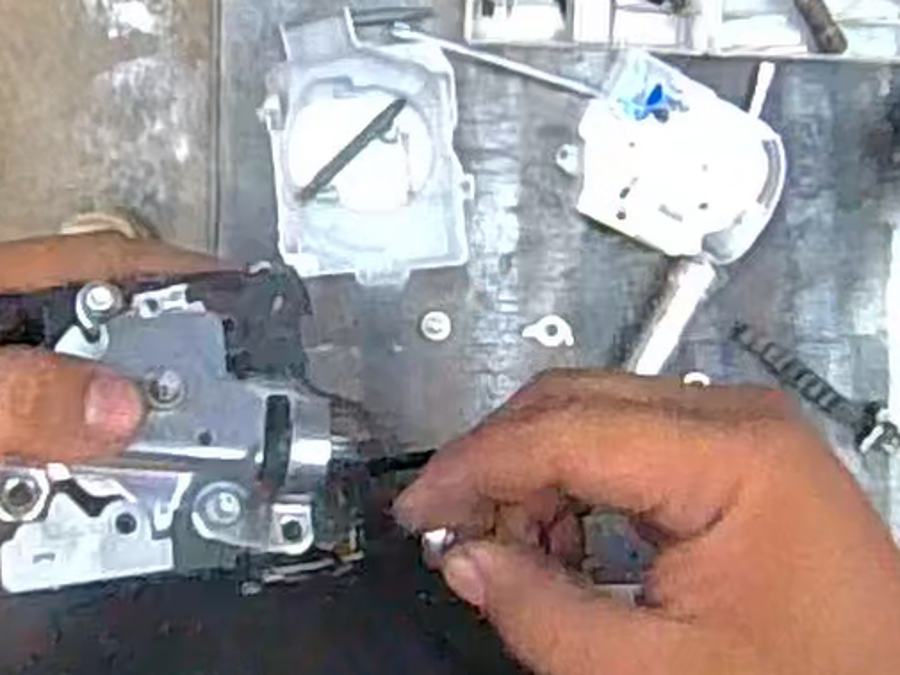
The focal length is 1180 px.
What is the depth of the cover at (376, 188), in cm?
51.4
